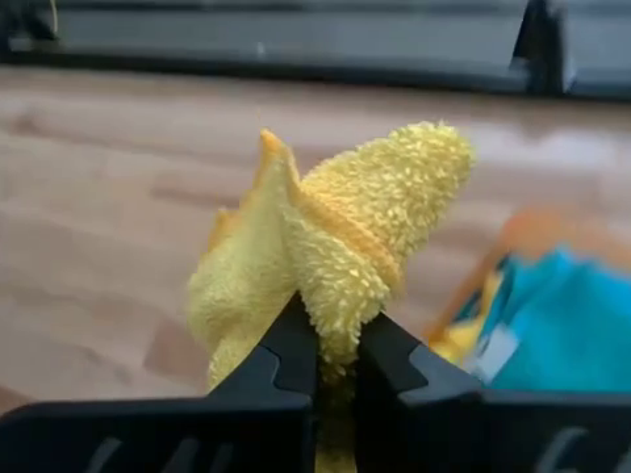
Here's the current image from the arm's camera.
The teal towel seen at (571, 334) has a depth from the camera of 8.2 inches.
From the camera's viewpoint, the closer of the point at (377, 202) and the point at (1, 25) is the point at (377, 202).
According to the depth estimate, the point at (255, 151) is 14.8 inches from the camera.
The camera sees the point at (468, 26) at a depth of 15.9 inches.
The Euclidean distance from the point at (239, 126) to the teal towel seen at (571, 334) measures 12.0 inches.
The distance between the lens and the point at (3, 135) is 17.7 inches.
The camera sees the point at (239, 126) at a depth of 15.5 inches.
